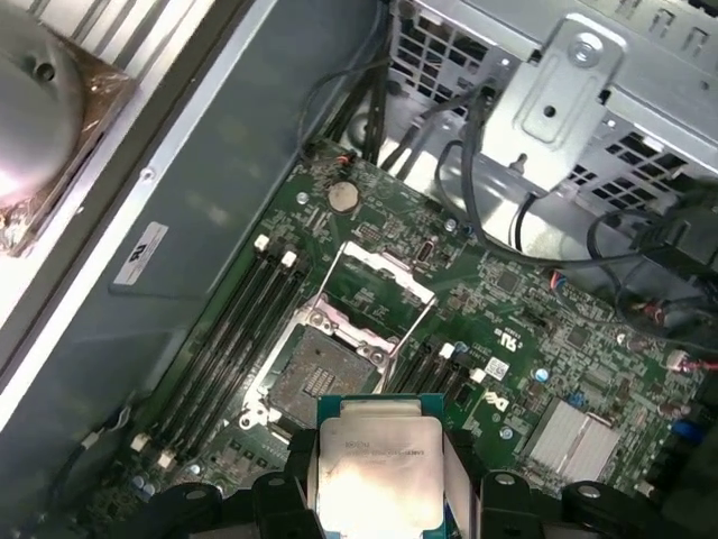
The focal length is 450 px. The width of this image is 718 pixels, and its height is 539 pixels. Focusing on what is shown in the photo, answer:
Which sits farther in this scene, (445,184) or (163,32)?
(163,32)

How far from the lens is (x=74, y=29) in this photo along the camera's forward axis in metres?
0.34

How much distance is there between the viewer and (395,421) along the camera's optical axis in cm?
15.6

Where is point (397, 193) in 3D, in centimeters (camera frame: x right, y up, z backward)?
(2.8, 5.4, -30.0)

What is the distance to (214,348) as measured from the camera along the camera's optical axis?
0.954 ft

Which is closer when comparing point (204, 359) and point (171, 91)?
point (171, 91)

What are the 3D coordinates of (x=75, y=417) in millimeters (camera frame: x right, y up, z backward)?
(-141, -72, -222)

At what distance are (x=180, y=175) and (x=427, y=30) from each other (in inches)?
6.42

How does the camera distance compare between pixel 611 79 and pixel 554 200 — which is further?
pixel 554 200

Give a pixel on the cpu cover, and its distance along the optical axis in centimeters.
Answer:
(393, 271), 29.7 centimeters

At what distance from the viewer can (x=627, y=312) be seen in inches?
11.22

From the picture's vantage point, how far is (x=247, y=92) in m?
0.18

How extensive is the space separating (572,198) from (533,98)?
0.387 feet

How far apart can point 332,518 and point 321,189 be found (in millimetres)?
206

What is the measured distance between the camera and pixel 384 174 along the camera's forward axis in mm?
301

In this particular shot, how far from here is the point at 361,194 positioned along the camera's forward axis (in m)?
0.30

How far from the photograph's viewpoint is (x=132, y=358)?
24.5cm

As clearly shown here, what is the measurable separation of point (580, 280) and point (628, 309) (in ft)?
0.11
